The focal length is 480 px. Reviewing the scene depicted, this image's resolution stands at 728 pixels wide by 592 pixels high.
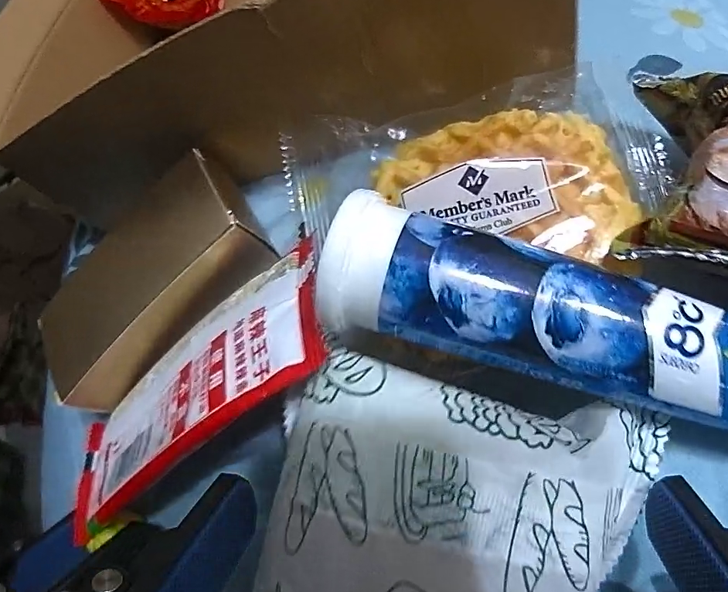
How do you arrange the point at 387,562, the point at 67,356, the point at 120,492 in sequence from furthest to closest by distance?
the point at 67,356 > the point at 120,492 > the point at 387,562

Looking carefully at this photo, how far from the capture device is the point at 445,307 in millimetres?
92

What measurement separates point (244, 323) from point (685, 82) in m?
0.148

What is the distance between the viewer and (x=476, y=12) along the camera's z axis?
0.386 ft

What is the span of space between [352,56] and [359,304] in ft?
0.267

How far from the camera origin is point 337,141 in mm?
162

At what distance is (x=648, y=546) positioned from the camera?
9.8 cm

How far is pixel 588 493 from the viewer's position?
83 mm

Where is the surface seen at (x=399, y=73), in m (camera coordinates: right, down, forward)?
(0.009, -0.071, 0.140)

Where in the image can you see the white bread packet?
[439, 537]

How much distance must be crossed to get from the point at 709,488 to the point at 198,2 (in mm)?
343

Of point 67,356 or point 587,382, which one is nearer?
point 587,382

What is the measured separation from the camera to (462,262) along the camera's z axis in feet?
0.299

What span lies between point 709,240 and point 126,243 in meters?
0.180

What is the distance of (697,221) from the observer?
9.1 cm

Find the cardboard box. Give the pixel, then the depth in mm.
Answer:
(277, 66), 132 mm

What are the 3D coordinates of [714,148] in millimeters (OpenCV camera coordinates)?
(82, -38, 88)

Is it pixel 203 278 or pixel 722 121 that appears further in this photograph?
pixel 203 278

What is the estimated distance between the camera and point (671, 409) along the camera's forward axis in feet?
0.279
